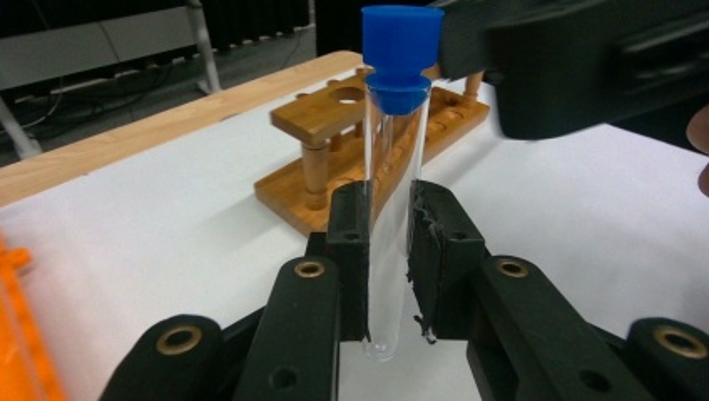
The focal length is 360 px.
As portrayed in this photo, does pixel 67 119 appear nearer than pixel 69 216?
No

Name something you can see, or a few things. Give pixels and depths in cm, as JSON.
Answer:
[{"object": "blue cap", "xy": [402, 40], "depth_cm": 5.9}]

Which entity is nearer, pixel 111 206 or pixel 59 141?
pixel 111 206

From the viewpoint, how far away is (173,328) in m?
0.06

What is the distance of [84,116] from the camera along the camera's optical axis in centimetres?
157.2

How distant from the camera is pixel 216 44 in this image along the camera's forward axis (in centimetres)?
208.9

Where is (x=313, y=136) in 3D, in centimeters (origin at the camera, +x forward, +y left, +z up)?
(19.0, 2.2, 3.4)

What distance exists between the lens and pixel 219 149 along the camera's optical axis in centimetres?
32.4

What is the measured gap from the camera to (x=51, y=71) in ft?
4.26

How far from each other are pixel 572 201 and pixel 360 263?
10.49 inches

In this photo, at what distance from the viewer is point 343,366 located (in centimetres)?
18.4

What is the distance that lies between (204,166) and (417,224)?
0.855 feet

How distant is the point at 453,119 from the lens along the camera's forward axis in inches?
13.78

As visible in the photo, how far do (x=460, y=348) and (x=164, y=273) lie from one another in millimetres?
180

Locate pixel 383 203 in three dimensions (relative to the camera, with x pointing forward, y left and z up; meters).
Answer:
(0.079, -0.006, 0.000)

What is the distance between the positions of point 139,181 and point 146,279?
0.10 m

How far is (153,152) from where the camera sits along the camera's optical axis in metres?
0.32
